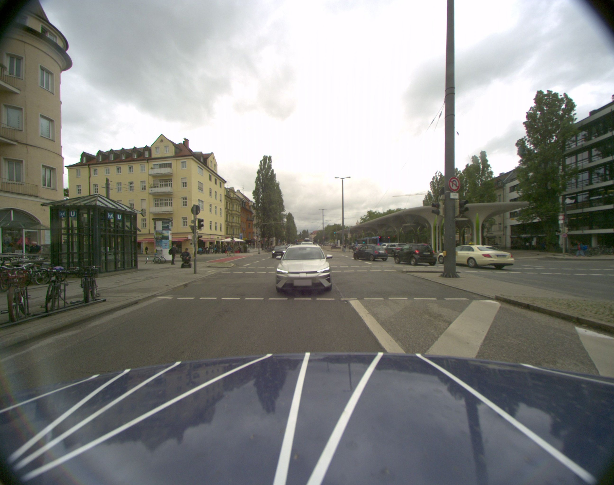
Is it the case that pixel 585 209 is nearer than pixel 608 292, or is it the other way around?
pixel 608 292

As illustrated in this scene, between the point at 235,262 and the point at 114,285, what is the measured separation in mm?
11495

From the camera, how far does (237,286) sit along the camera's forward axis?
8922 mm

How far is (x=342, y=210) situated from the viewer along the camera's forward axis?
42.4 metres

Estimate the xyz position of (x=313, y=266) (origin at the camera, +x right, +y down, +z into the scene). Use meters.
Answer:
(0.17, 0.68, 6.85)

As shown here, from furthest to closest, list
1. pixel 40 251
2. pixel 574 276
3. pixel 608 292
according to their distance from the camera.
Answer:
1. pixel 40 251
2. pixel 574 276
3. pixel 608 292

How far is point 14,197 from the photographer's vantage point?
47.8 ft

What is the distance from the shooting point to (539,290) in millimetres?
7097

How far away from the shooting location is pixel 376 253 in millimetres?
18664

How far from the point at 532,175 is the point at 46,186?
65368mm

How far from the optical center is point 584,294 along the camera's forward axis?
6.46 metres

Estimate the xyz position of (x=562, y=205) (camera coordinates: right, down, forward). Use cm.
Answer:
(4748, -743, 4032)

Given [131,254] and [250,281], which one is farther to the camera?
[131,254]

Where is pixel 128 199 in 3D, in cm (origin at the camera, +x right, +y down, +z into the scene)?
(-3434, -859, 4110)

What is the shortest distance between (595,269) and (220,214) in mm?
54942

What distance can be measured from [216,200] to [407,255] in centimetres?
4526

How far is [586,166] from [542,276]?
44.2 meters

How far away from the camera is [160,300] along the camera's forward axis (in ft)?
22.6

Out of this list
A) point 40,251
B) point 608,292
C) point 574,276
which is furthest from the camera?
point 40,251

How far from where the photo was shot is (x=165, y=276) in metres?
11.7

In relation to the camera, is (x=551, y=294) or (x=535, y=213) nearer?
(x=551, y=294)

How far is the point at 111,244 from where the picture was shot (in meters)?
11.5

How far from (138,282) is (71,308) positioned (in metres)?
4.42
